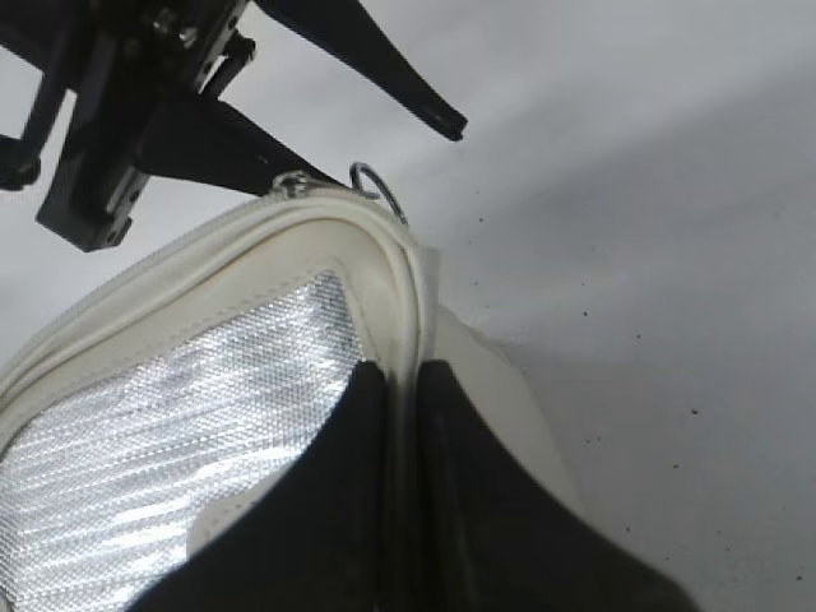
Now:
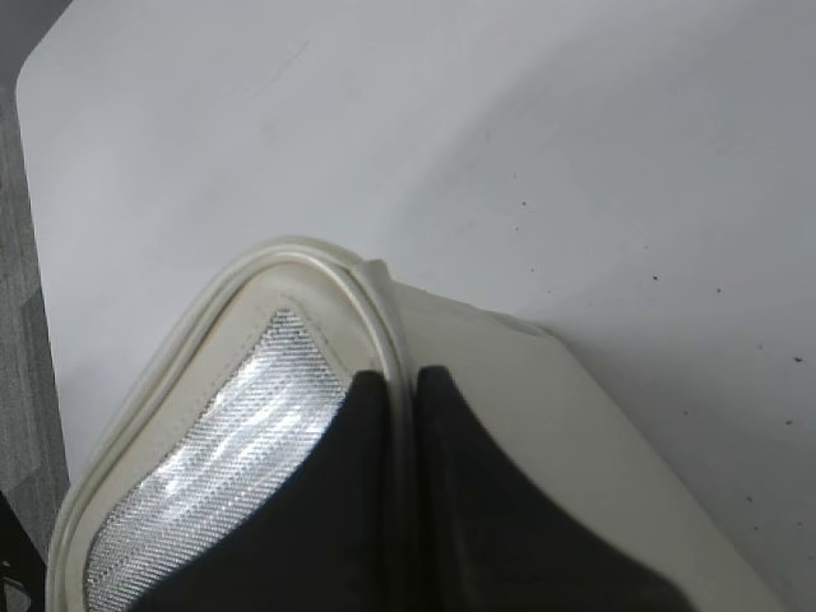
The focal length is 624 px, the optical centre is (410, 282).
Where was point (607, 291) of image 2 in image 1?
[540, 317]
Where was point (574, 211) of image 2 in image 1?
[526, 237]
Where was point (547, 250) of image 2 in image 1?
[493, 267]
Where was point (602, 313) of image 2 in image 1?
[531, 336]
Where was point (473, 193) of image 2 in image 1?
[436, 197]
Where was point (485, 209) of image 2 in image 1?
[443, 216]
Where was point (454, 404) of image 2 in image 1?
on the gripper
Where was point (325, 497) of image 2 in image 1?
on the gripper
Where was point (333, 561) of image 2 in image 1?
on the gripper
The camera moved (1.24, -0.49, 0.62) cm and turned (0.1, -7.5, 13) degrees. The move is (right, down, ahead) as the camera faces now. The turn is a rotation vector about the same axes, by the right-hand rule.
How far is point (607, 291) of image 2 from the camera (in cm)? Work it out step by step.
In image 1: (540, 317)
Lens distortion: small
Corrected for the turn = (540, 317) rotated by (-0.1, 7.5, -13) degrees = (632, 279)
Disparity in x = 632 - 607 = 25 px
Pixels from centre = 632 - 410 = 222 px
Depth = (focal length · move right - pixels from centre · move ahead) / disparity = (624 · 1.24 - 222 · 0.62) / 25 = (773.76 - 137.64) / 25 = 636.12 / 25 = 25.4 cm
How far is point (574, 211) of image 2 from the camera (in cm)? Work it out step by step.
In image 1: (526, 237)
Lens distortion: small
Corrected for the turn = (526, 237) rotated by (-0.1, 7.5, -13) degrees = (599, 201)
Disparity in x = 599 - 574 = 25 px
Pixels from centre = 599 - 410 = 189 px
Depth = (focal length · move right - pixels from centre · move ahead) / disparity = (624 · 1.24 - 189 · 0.62) / 25 = (773.76 - 117.18) / 25 = 656.58 / 25 = 26.3 cm
